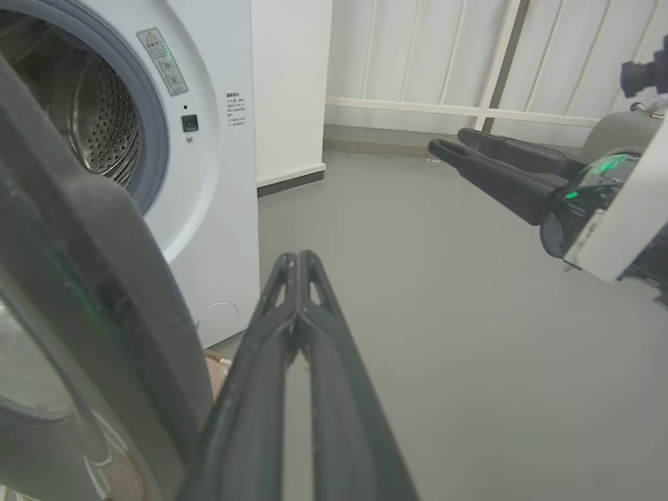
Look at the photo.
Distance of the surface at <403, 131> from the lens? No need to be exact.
203 centimetres
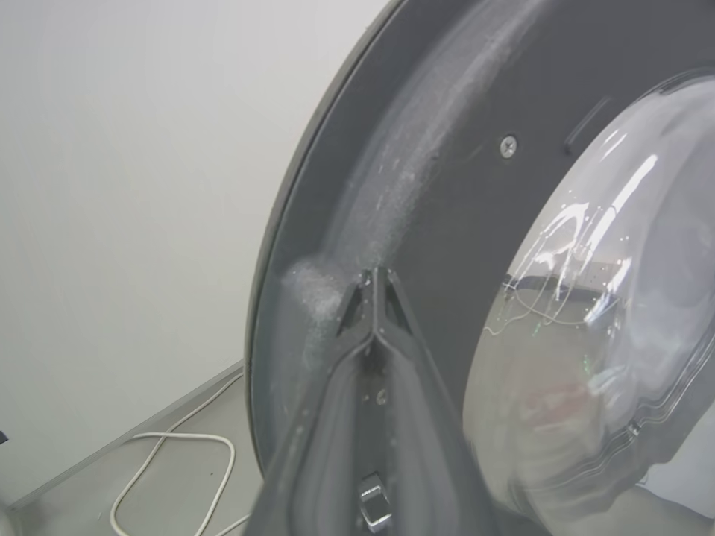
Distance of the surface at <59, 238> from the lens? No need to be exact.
64 centimetres
